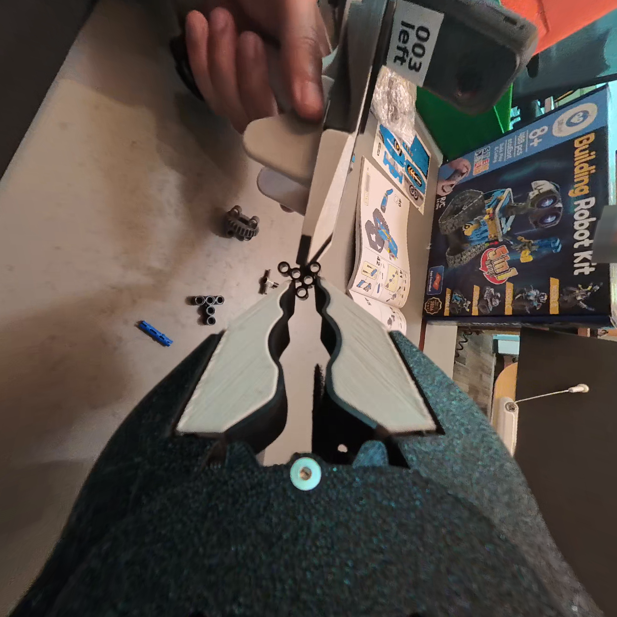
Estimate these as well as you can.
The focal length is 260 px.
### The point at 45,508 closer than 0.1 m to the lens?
no

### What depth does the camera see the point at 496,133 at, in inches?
18.1 in

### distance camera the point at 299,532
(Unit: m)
0.044 m

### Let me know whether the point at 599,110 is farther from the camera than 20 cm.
yes

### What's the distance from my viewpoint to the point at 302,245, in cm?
13.8 cm

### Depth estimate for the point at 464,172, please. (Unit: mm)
475 mm

